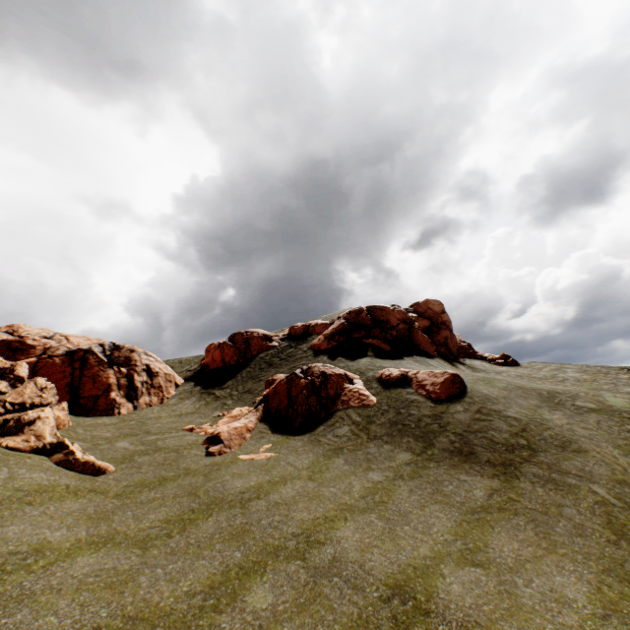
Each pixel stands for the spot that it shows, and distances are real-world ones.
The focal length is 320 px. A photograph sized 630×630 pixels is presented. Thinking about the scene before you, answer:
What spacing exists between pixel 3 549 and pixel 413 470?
1263 centimetres

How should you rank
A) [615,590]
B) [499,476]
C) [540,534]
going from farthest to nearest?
[499,476] > [540,534] > [615,590]

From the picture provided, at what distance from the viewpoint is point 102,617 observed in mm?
6355

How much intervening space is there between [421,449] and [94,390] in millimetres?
21172

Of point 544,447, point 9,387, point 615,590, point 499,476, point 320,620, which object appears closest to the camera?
point 320,620

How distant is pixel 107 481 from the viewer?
1202 centimetres

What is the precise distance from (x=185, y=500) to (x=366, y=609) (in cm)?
711

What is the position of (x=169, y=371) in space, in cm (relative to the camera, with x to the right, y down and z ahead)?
(-1268, 494, 2752)

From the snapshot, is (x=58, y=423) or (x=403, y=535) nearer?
(x=403, y=535)

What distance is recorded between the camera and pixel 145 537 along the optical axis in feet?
29.3

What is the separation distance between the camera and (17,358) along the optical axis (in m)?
21.8

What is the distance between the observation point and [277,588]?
7.32 meters

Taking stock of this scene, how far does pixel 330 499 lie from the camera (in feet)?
36.2

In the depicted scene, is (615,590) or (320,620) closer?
(320,620)

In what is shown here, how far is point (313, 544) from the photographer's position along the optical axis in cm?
867

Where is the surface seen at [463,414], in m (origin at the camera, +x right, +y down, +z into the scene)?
(7.29, 4.92, 15.50)

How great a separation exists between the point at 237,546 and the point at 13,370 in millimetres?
15462

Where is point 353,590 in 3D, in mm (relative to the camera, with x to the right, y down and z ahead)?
(876, 6196, 7094)

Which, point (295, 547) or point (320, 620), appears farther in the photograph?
point (295, 547)

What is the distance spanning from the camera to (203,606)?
6797 millimetres

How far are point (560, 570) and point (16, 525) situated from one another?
46.5 feet

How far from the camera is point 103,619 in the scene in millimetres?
6312

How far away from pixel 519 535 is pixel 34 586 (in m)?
12.1
